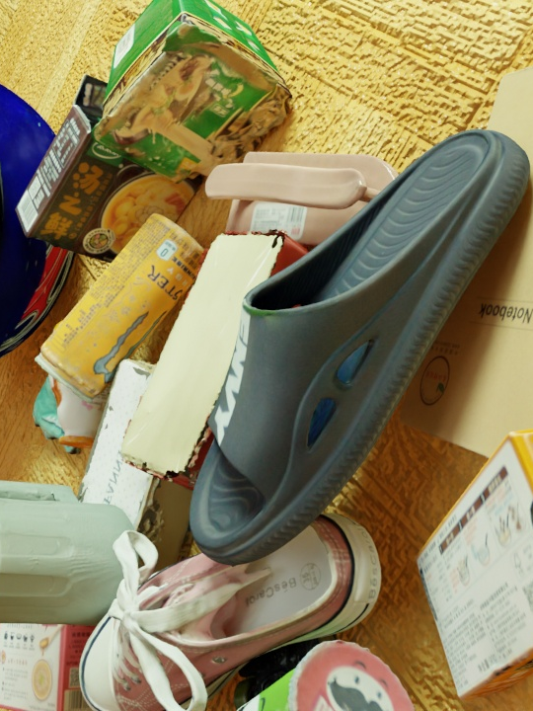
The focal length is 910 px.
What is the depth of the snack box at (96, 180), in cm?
72.8
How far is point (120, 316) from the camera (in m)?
0.661
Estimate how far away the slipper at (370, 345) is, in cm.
47.2
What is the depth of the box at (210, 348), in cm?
57.5
